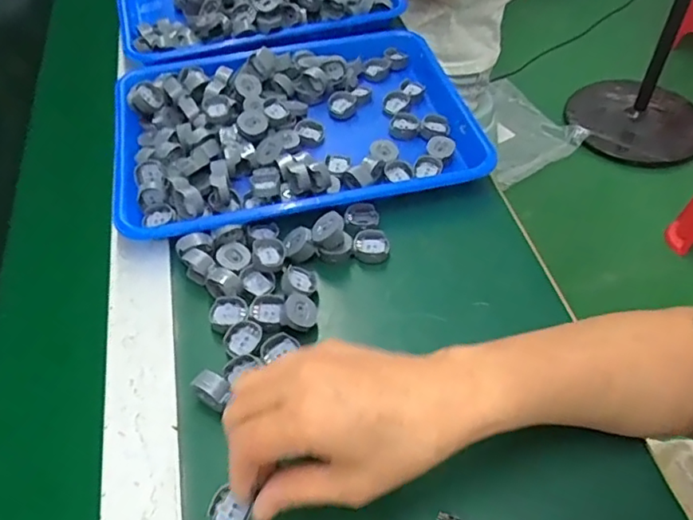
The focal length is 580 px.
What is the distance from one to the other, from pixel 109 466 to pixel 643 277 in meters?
1.321

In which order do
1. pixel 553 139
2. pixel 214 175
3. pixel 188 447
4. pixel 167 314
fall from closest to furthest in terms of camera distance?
pixel 188 447 < pixel 167 314 < pixel 214 175 < pixel 553 139

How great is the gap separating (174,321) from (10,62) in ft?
4.220

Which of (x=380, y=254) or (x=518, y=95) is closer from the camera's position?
(x=380, y=254)

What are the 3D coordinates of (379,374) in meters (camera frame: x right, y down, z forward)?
(0.017, 0.060, 0.300)

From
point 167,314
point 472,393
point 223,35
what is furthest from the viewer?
point 223,35

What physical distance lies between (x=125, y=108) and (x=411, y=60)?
30.7cm

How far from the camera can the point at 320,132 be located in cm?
55.9

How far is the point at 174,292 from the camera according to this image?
45.4 cm

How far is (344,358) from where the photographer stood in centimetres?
31.1

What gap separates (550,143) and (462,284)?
129.8 cm

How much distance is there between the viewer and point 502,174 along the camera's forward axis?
1.518 metres

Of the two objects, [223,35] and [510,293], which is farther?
[223,35]

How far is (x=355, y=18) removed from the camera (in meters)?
0.649

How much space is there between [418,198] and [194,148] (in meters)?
0.207

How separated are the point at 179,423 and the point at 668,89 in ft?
6.032

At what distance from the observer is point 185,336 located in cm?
42.8

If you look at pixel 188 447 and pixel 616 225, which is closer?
pixel 188 447

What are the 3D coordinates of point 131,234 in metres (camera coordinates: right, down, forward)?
(-0.173, -0.020, 0.465)

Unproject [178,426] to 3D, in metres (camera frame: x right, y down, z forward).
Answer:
(-0.112, 0.111, 0.385)

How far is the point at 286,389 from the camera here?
0.963 ft

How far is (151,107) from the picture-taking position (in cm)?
54.8

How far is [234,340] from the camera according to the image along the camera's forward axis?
16.53 inches
